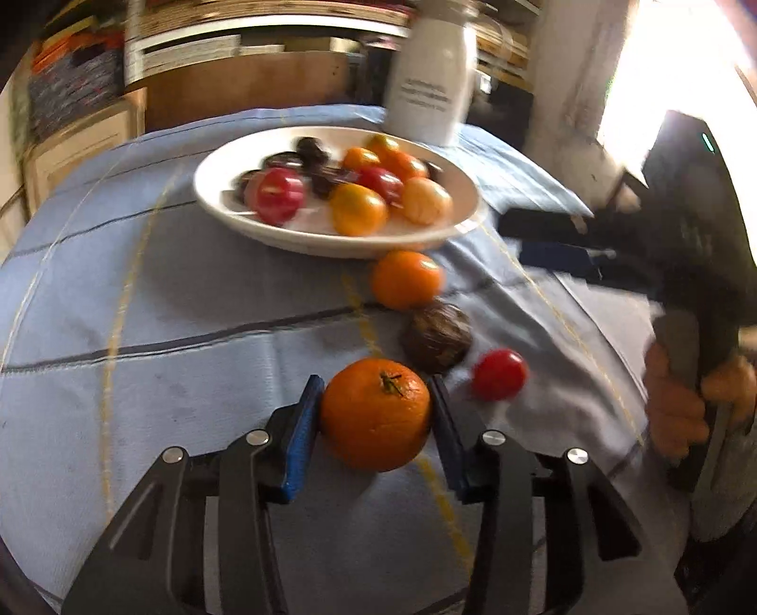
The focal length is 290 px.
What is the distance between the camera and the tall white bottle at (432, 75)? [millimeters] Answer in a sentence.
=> The camera is separated from the tall white bottle at (432, 75) by 338 millimeters.
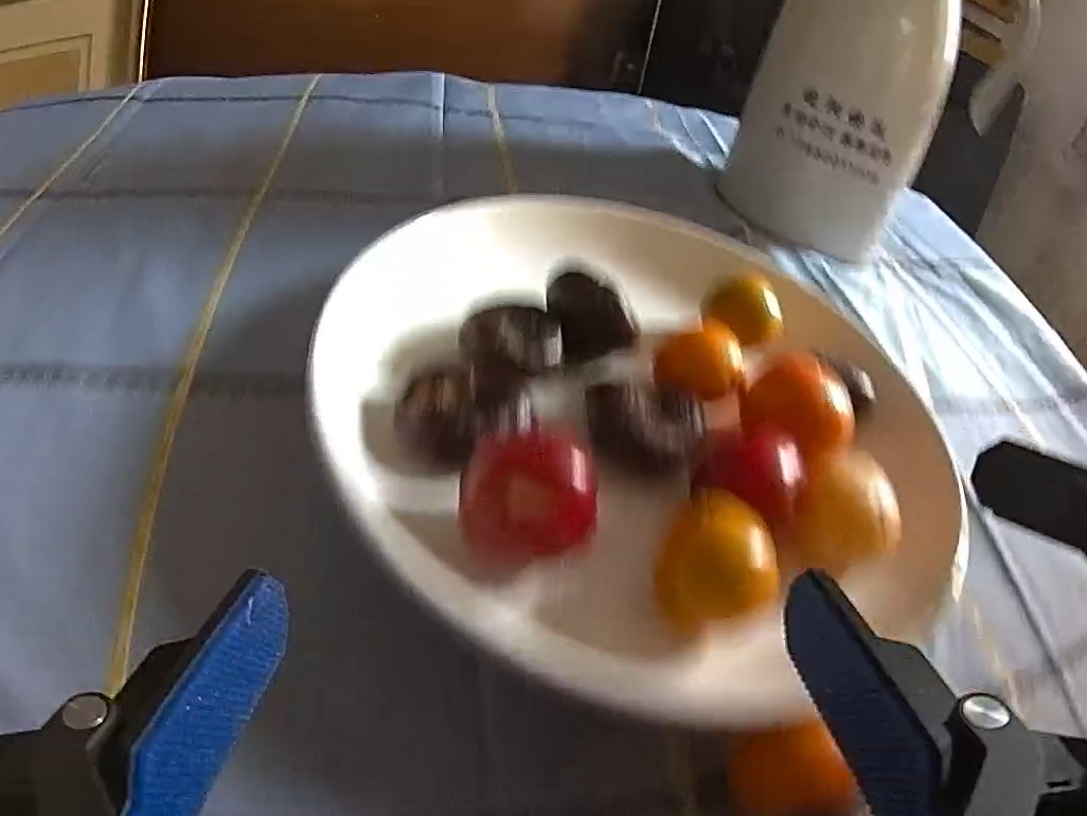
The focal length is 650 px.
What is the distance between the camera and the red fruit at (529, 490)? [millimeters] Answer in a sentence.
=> The camera is separated from the red fruit at (529, 490) by 172 millimeters.
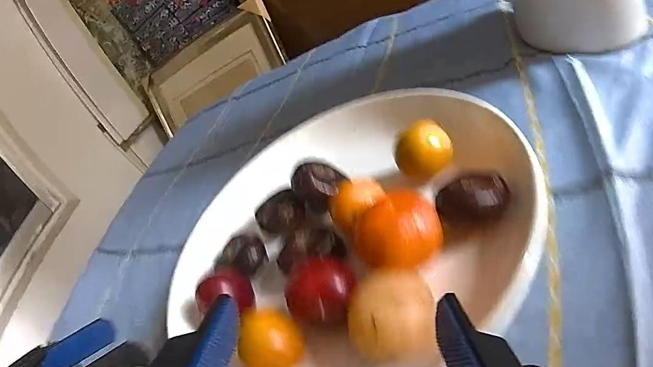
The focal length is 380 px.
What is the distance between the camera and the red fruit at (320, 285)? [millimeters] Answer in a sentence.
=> The camera is separated from the red fruit at (320, 285) by 188 millimeters.
